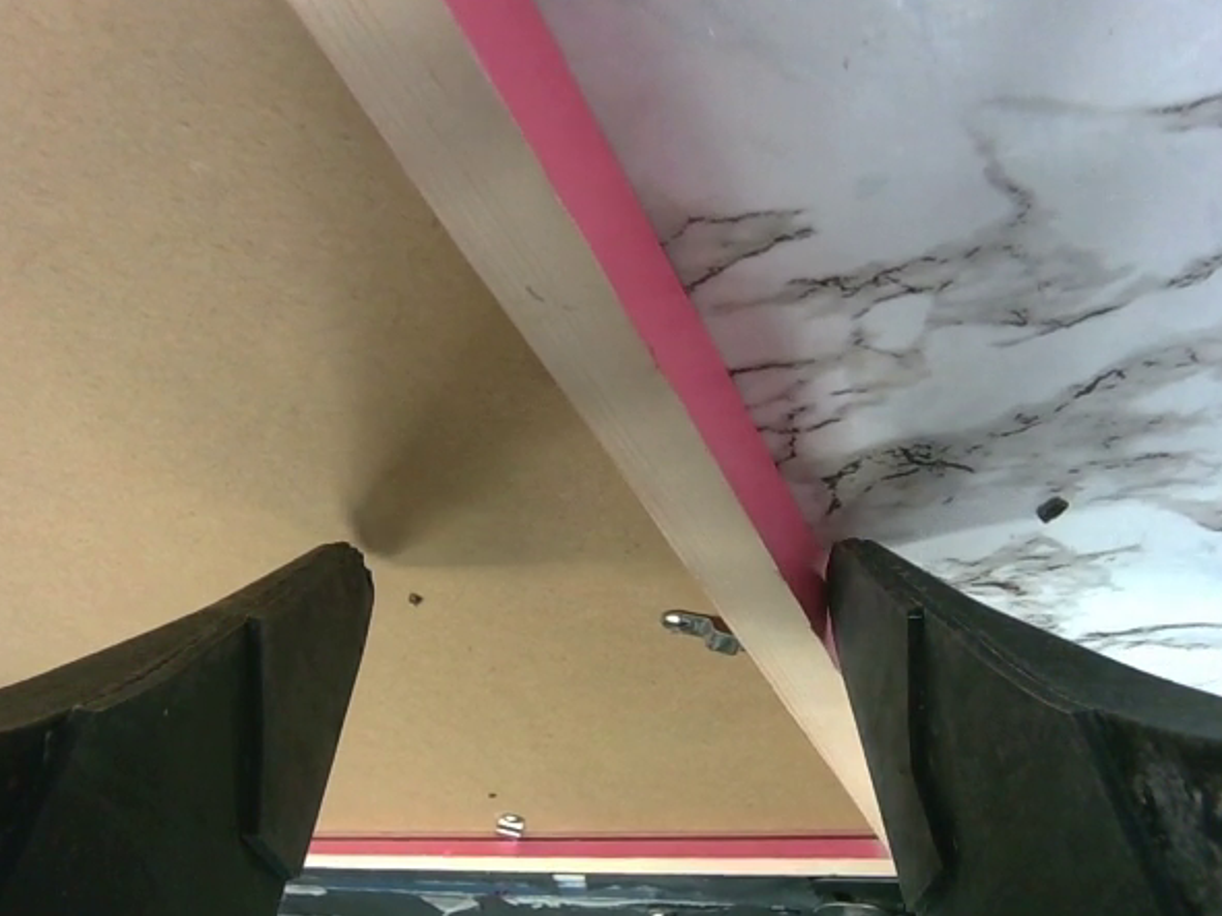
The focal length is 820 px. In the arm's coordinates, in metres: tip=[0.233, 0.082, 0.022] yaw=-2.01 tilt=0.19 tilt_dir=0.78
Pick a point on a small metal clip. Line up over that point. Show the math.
Small metal clip: pixel (677, 619)
Spot straight below the gripper: (601, 539)
Error right in the picture ~ 0.015 m
Error up in the picture ~ -0.023 m
Picture right, in the arm's axes = (cos(yaw), sin(yaw)) = (cos(-2.01), sin(-2.01)) = (-0.425, -0.905)
Picture up, in the arm's axes = (-sin(yaw), cos(yaw)) = (0.905, -0.425)
Move = error right * picture right + error up * picture up = 0.015 * (-0.425, -0.905) + (-0.023) * (0.905, -0.425) = (-0.027, -0.004) m
Target = tip + move = (0.233, 0.082) + (-0.027, -0.004) = (0.206, 0.078) m
Distance to move = sqrt((-0.027)**2 + (-0.004)**2) = 0.027 m
Lined up to begin with (within 0.02 m)? 0.027 >= 0.02, so no
